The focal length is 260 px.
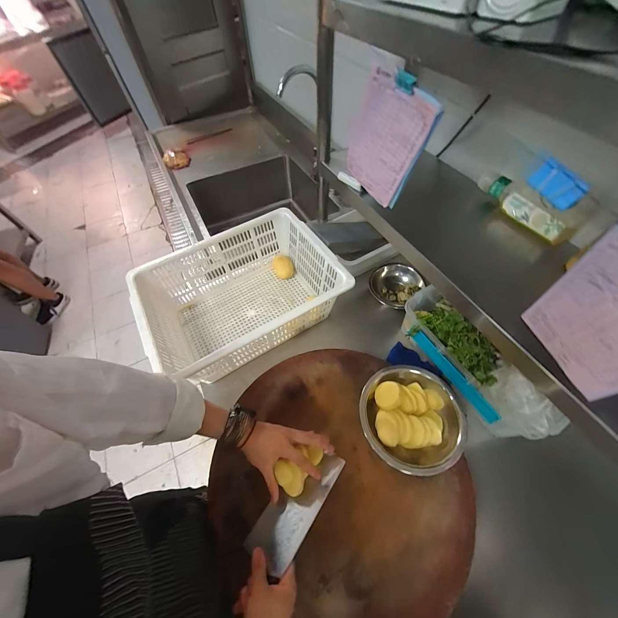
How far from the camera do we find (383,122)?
1.444 ft

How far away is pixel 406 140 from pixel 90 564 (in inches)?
25.38

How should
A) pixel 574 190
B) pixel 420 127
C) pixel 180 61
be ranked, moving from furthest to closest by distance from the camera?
pixel 180 61
pixel 420 127
pixel 574 190

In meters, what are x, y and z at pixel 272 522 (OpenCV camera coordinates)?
(-0.064, 0.372, 0.460)

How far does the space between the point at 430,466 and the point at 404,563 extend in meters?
0.15

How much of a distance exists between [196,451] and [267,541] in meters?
1.02

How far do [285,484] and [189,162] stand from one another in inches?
57.30

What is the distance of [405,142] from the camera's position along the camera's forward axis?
1.402 ft

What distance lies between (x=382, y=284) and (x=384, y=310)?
8.6cm

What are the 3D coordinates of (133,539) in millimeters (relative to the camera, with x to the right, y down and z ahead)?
(-191, 250, 287)

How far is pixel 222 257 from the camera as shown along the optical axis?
80.2cm

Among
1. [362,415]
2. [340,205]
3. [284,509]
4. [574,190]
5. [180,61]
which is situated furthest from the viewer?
[180,61]

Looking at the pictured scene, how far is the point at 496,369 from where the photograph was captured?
1.873ft

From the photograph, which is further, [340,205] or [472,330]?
[340,205]

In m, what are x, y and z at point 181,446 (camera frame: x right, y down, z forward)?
(-0.622, 0.674, 1.293)

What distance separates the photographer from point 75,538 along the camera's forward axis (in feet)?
0.81

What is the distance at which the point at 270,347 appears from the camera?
2.393 ft

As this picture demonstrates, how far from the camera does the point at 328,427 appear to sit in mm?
551

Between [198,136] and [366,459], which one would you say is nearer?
[366,459]

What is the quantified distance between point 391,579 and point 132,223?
273.6 centimetres

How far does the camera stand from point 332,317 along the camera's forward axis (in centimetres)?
83.1

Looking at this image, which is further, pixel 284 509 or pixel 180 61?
pixel 180 61

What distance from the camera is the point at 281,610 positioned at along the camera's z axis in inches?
14.43
